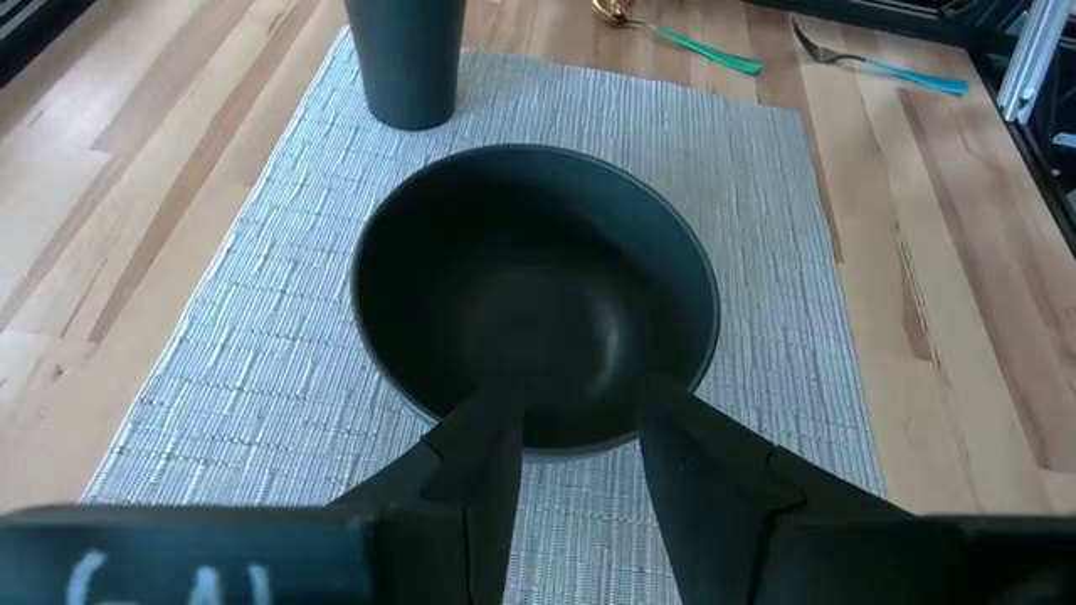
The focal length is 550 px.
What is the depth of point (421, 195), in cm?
25.0
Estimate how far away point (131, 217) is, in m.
0.302
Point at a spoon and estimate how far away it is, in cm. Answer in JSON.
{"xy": [752, 66], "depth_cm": 47.1}
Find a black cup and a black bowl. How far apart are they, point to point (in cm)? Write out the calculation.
Black cup: pixel (406, 31), depth ≈ 30.2 cm
Black bowl: pixel (532, 276), depth ≈ 29.6 cm
Gap in the image plane ≈ 15.5 cm
Depth gap = 30.2 - 29.6 = 0.6 cm
Distance = sqrt(gap in the image plane^2 + depth gap^2) = sqrt(15.5^2 + 0.6^2) = 15.5 cm
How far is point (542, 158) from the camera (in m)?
0.268
